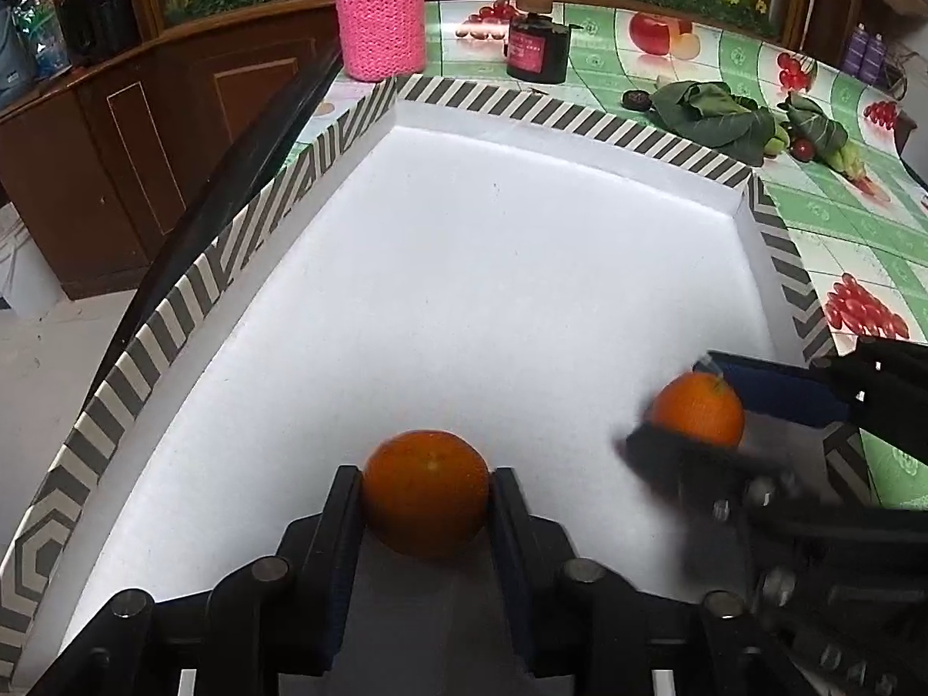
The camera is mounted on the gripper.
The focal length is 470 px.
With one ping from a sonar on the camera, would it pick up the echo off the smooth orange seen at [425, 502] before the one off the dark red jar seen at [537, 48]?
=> Yes.
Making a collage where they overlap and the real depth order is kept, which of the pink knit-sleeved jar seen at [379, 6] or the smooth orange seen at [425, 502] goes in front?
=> The smooth orange.
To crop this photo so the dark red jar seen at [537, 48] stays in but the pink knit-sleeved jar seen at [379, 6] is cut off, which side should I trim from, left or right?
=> Left.
